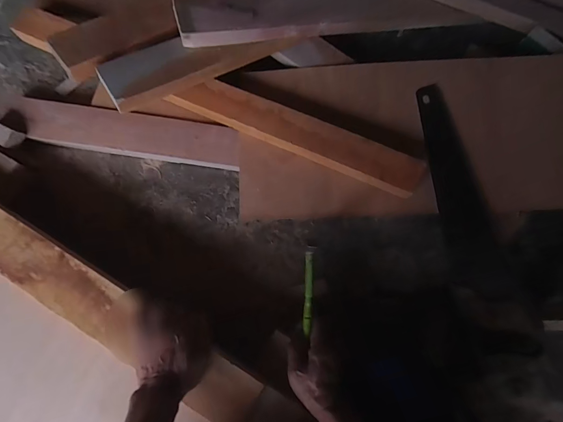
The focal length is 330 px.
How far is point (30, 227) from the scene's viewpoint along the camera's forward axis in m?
0.523

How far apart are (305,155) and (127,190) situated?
13.63 inches

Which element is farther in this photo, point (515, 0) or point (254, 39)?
point (515, 0)

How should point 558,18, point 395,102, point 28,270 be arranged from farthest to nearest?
point 558,18 > point 395,102 > point 28,270

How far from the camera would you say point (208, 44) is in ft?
1.793

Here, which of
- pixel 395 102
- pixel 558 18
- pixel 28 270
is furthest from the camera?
pixel 558 18

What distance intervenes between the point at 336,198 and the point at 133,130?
40.6 centimetres

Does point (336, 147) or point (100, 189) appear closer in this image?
point (336, 147)

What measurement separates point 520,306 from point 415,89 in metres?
0.407

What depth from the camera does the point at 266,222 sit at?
606mm

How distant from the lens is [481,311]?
1.797 feet

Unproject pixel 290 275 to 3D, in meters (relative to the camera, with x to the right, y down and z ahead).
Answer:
(0.016, 0.119, 0.606)

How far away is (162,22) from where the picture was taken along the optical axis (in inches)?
21.81

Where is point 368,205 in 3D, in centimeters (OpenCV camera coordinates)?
(15.1, -1.0, 56.5)

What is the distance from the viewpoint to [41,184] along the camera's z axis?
0.620 m

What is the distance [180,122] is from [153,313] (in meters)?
0.345

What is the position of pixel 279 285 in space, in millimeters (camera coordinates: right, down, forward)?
(-3, 138, 610)

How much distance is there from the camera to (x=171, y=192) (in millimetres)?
625

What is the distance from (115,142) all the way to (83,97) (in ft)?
0.404

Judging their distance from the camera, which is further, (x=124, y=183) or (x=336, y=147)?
(x=124, y=183)

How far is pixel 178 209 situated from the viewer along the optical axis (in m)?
0.617

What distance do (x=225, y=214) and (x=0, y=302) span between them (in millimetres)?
378

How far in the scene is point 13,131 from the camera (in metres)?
0.599
